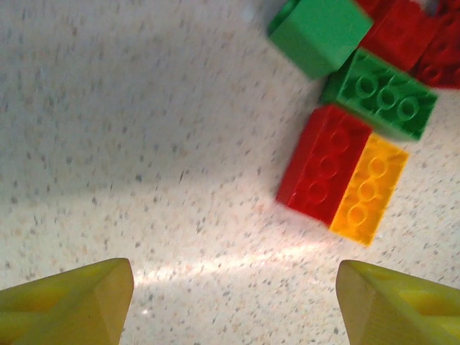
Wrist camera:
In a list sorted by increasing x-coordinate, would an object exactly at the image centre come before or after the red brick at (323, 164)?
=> before
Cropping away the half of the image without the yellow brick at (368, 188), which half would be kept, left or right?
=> right
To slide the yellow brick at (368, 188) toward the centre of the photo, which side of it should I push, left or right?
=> right
